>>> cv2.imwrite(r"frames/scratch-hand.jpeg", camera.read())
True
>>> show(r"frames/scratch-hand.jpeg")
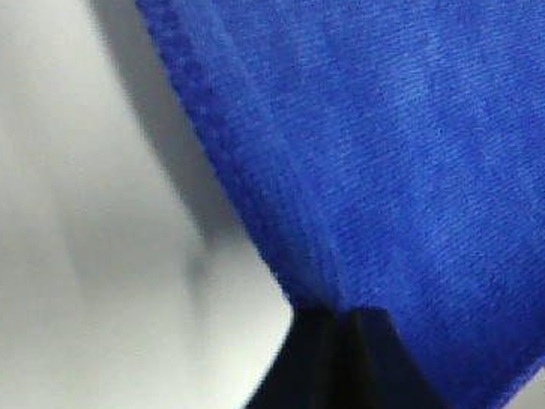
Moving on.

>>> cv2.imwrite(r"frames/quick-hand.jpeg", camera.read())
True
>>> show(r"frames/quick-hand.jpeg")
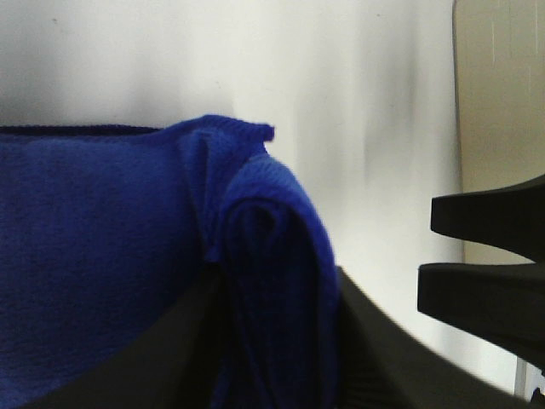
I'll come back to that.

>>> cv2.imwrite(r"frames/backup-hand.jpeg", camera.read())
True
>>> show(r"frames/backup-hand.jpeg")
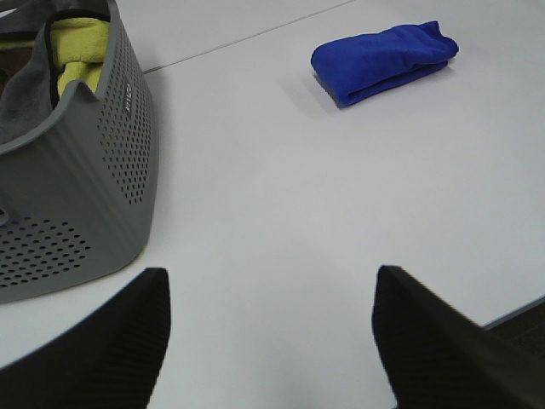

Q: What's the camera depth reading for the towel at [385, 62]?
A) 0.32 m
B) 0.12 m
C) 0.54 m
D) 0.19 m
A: C) 0.54 m
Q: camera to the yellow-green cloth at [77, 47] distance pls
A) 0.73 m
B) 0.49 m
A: B) 0.49 m
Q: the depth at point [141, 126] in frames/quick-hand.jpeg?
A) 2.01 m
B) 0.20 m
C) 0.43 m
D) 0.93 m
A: B) 0.20 m
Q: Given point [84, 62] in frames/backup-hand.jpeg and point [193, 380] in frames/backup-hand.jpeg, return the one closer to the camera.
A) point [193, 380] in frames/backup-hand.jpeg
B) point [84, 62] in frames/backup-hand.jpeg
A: A) point [193, 380] in frames/backup-hand.jpeg
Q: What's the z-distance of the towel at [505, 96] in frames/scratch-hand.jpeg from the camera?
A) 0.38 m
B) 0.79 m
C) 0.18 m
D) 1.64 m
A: C) 0.18 m
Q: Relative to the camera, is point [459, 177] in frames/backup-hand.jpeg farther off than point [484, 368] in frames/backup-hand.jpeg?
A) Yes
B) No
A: A) Yes
